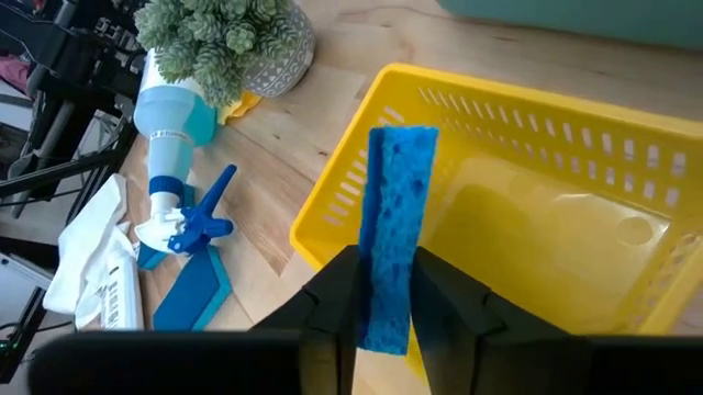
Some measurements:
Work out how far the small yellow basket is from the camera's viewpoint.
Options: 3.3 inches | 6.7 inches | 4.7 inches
6.7 inches
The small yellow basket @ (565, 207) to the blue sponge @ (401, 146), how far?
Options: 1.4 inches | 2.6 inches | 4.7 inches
4.7 inches
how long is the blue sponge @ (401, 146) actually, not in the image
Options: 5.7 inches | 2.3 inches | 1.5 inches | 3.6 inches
2.3 inches
